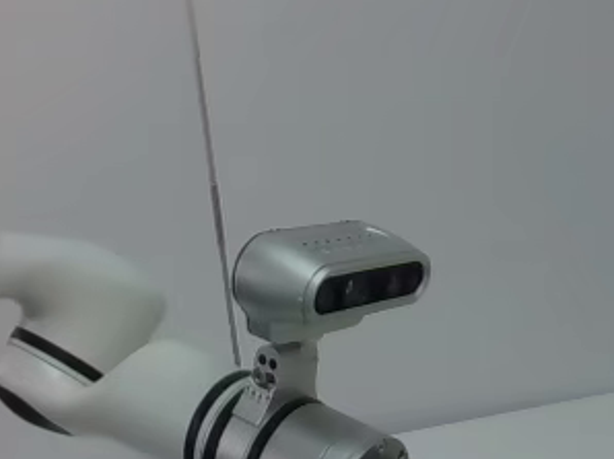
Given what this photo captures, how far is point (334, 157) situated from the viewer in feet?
3.11

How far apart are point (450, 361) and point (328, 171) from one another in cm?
17.9

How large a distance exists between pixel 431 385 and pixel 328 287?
0.47m

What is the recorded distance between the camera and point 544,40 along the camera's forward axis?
0.97 m

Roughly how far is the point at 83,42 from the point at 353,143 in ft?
0.68

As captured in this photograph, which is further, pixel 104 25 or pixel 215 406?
pixel 104 25

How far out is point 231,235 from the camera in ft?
3.07

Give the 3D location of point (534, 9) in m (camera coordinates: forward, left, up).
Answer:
(0.966, -0.176, 0.171)

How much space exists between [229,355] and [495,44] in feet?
1.03

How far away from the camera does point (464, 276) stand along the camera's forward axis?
975 mm

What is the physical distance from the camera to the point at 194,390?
1.888 feet

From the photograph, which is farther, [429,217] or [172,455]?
[429,217]

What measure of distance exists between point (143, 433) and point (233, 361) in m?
0.37

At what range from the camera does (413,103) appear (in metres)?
0.95

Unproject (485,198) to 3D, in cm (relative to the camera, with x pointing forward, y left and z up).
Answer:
(97.3, -14.0, 2.5)

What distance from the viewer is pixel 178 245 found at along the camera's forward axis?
3.056ft

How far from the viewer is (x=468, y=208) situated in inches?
38.24

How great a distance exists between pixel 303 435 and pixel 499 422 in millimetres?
452

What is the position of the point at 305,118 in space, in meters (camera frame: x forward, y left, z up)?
(0.941, 0.001, 0.083)

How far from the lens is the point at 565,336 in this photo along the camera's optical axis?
0.99 metres
